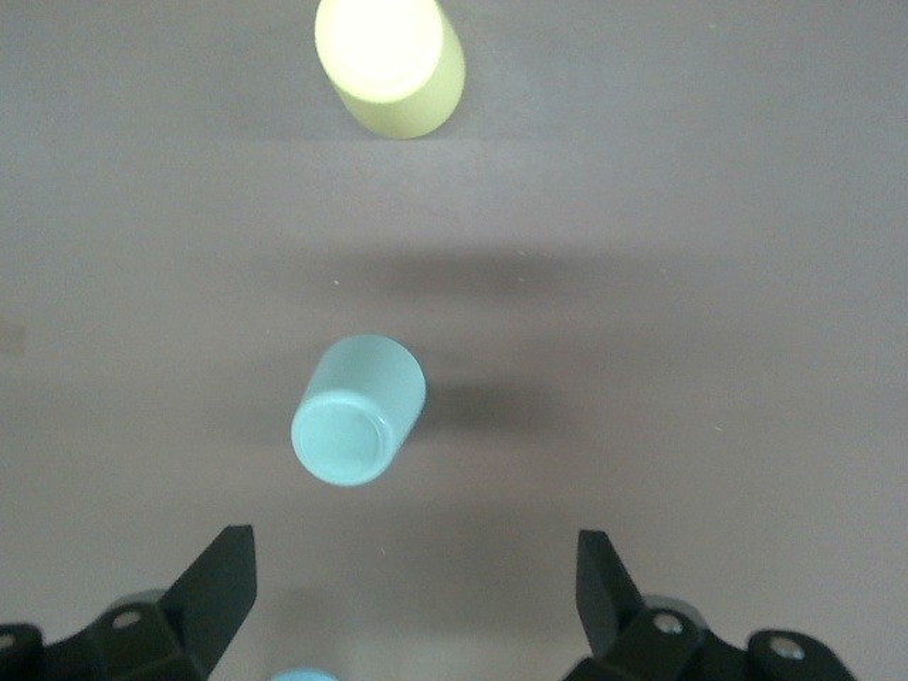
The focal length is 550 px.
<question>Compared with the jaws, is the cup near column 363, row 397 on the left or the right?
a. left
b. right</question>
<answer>a. left</answer>
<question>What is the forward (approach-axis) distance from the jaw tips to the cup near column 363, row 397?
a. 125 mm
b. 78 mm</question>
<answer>a. 125 mm</answer>
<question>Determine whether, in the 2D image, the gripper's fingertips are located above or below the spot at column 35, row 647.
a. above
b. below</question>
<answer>a. above</answer>
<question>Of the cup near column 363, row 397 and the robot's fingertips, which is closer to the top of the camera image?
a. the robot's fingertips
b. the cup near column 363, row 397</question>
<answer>b. the cup near column 363, row 397</answer>
